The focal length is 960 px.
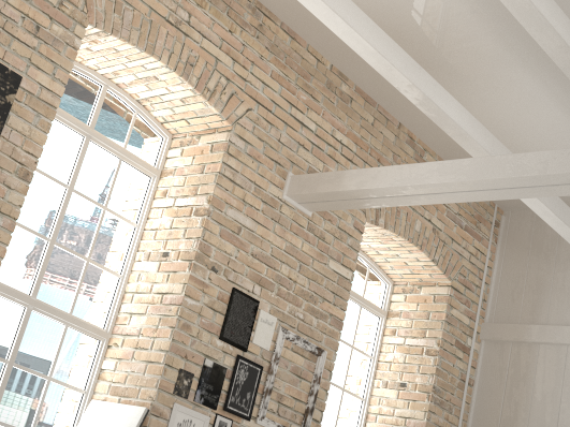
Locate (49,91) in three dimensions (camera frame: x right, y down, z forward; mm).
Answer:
(-1458, -756, 5824)

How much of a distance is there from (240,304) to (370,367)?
272 cm

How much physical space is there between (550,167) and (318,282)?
2.31m

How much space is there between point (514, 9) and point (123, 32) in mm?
2492

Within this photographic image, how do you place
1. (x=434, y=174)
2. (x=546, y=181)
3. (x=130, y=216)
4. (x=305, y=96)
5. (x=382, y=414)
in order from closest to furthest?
(x=546, y=181) < (x=434, y=174) < (x=130, y=216) < (x=305, y=96) < (x=382, y=414)

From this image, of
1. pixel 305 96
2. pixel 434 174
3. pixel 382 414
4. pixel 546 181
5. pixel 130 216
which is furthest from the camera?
pixel 382 414

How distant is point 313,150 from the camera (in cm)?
775

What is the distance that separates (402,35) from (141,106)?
206cm

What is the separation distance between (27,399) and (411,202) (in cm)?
302

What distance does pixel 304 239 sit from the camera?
760 cm

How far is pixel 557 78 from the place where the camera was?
743cm

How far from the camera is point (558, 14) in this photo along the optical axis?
5690mm

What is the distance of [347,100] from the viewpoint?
8.12 meters

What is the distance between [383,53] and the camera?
6352 millimetres

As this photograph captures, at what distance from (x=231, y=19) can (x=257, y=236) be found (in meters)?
1.63

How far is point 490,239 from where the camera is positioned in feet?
32.1

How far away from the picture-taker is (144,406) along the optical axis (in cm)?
638

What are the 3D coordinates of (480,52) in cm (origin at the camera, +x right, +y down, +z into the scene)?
(147, -122, 731)

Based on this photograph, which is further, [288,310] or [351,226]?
[351,226]

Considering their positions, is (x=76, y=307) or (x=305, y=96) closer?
(x=76, y=307)

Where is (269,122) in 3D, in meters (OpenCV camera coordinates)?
(-0.12, -0.70, 7.37)

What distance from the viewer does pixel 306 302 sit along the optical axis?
7.58 metres

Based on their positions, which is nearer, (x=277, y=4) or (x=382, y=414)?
(x=277, y=4)
